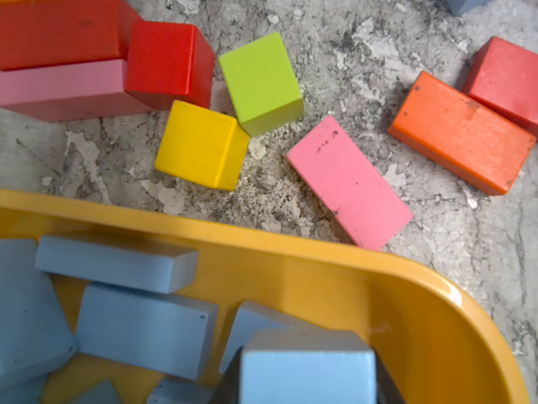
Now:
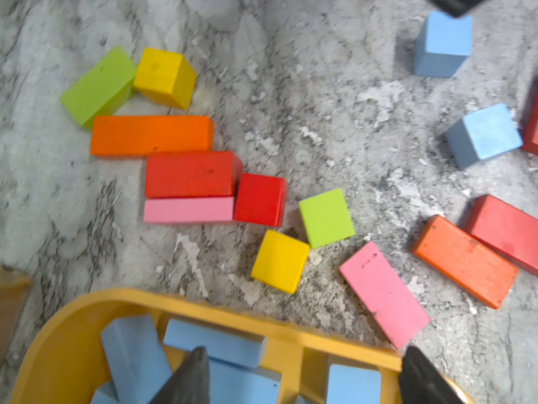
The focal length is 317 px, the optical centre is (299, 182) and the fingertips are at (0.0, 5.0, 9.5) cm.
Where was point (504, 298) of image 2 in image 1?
[514, 181]
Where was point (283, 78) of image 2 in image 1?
out of view
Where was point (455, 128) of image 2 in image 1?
out of view
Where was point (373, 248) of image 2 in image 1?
[333, 125]
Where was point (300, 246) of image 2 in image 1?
[223, 120]
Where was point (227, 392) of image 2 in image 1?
[132, 327]
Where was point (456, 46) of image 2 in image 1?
out of view
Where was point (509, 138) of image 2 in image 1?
out of view
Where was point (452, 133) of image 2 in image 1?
out of view
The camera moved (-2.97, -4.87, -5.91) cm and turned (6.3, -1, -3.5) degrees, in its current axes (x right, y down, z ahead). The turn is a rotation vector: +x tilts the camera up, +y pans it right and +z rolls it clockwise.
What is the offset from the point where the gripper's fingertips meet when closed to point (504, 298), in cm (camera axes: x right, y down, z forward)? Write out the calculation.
Match in image 1: (514, 181)
Lens distortion: small, but non-square pixels can throw off triangulation
Estimated depth: about 19.9 cm
Right of the camera: about 12.9 cm
Down from the camera: about 6.8 cm
From the fingertips = (right, down, depth) - fingertips = (12.9, 6.8, 19.9) - (0.0, 5.0, 9.5) = (12.9, 1.8, 10.4) cm
Between the fingers? no
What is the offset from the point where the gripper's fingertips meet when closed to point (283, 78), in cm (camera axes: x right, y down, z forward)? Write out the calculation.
Match in image 1: out of view, so can't triangulate
Estimated depth: about 24.4 cm
Right of the camera: about -1.2 cm
Down from the camera: about -7.5 cm
From the fingertips = (right, down, depth) - fingertips = (-1.2, -7.5, 24.4) - (0.0, 5.0, 9.5) = (-1.2, -12.5, 14.9) cm
Between the fingers? no
